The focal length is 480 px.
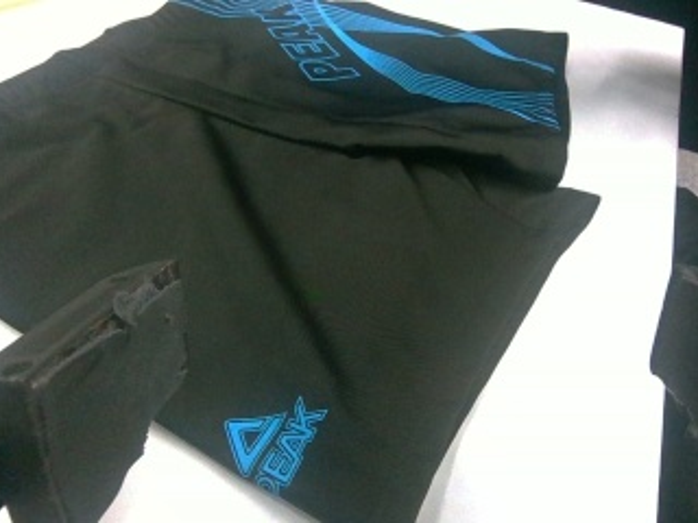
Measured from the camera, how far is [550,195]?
251mm

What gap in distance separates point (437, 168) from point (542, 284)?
0.086 metres

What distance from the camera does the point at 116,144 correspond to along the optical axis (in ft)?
0.865

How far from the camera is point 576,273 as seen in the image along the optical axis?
220 millimetres

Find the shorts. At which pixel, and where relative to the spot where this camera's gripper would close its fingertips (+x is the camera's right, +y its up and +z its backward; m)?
[347, 240], offset (-0.016, 0.017, -0.109)

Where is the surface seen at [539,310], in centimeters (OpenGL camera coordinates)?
(8.4, -2.2, -20.3)

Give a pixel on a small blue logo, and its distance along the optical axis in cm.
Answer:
(273, 441), 15.6 cm

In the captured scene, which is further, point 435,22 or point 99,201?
point 435,22

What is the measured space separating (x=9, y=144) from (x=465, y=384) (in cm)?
26.3

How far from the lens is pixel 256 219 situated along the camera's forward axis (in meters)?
0.228

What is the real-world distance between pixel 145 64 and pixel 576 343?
31.4cm

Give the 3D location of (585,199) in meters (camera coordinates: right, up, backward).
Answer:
(0.128, 0.034, -0.249)

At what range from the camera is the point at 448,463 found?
0.157 meters

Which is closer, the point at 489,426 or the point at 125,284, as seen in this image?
the point at 125,284

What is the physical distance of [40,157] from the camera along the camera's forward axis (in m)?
0.254

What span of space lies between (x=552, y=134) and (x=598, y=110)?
106 millimetres

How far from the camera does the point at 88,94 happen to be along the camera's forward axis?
0.970 feet

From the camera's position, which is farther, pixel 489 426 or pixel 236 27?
pixel 236 27

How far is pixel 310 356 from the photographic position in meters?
0.179
